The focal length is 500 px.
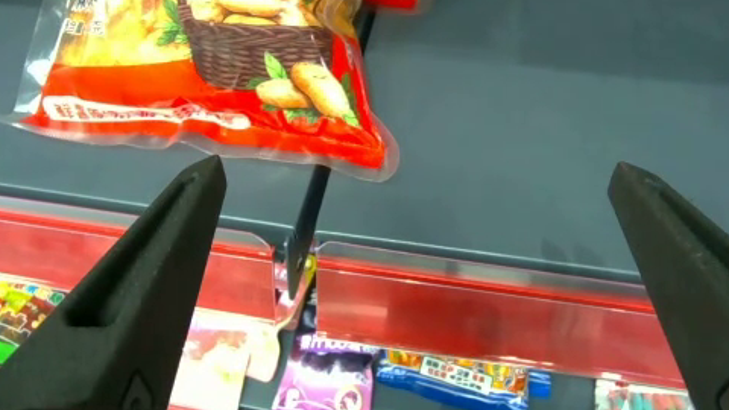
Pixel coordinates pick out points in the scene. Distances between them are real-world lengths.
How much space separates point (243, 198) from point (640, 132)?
0.619 feet

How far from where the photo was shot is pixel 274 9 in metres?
0.200

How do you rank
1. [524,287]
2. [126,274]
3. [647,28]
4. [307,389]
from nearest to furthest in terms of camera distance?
[126,274], [524,287], [647,28], [307,389]

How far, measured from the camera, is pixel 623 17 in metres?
0.288

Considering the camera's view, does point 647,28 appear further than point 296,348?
No

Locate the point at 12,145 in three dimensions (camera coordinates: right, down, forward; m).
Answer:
(-0.164, -0.028, 0.236)

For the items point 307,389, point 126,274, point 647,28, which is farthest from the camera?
point 307,389

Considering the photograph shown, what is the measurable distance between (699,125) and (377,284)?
0.179 meters

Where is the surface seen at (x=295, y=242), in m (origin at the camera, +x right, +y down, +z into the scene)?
(-0.028, 0.015, 0.205)

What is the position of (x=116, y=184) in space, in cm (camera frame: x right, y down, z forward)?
(-10.8, -0.9, 22.0)

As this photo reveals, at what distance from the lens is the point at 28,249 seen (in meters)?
0.229

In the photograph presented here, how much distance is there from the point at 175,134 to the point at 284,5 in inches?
3.09

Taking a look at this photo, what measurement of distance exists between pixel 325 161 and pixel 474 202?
67 millimetres

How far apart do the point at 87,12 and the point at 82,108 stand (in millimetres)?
44

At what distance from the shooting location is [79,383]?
0.231 ft

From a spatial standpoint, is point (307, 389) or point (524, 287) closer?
point (524, 287)

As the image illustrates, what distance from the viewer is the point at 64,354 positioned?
0.246ft

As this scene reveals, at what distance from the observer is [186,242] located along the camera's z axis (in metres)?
0.103

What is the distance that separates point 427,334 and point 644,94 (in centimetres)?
16.7

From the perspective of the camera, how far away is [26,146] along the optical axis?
23.5 centimetres

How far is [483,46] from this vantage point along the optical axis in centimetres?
27.1

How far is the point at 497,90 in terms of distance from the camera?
25.1cm

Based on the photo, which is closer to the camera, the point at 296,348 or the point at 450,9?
the point at 450,9
